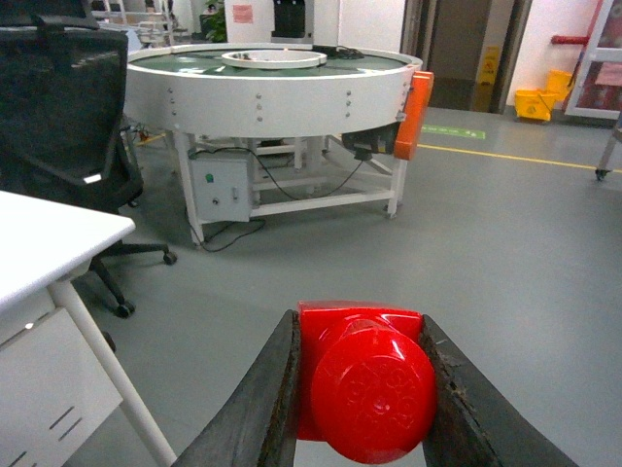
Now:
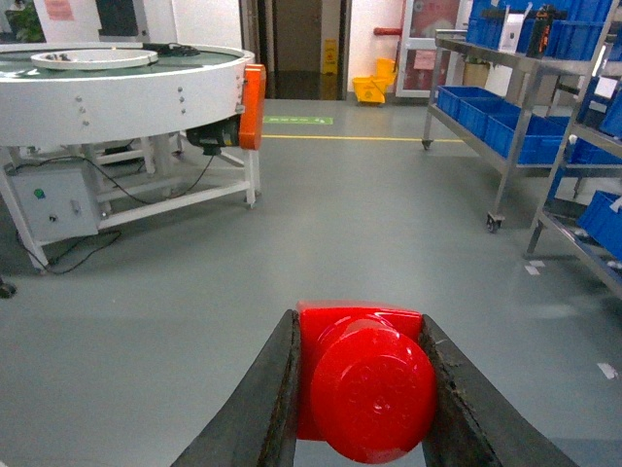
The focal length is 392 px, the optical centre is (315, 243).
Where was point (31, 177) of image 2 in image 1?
[206, 163]
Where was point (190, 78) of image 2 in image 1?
[359, 82]
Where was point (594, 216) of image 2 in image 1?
out of view
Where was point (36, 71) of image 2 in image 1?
[223, 68]
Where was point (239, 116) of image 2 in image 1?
[398, 124]
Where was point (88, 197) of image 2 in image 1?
[247, 186]
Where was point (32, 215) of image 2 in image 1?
[200, 196]
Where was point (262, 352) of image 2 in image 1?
on the gripper
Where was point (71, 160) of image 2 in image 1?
[239, 150]
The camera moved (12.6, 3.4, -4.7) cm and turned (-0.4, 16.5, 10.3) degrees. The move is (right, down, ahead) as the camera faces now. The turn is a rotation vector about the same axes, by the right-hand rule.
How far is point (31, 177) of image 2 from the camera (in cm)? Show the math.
Same point in image 1: (206, 163)
Lens distortion: small
With the camera's turn undone = (206, 163) rotated by (0.4, -16.5, -10.3) degrees = (54, 183)
Disparity in x = 54 − 31 = 23 px
Pixels from centre = 54 − 315 = -261 px
Depth = (focal length × move right − pixels from centre × move ahead) / disparity = (392 × 12.6 − (-261) × (-4.7)) / 23 = (4939.2 − 1226.7) / 23 = 3712.5 / 23 = 161.4 cm
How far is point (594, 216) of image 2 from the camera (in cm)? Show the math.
Same point in image 1: out of view, so can't triangulate
Depth by eye ≈ 167.0 cm
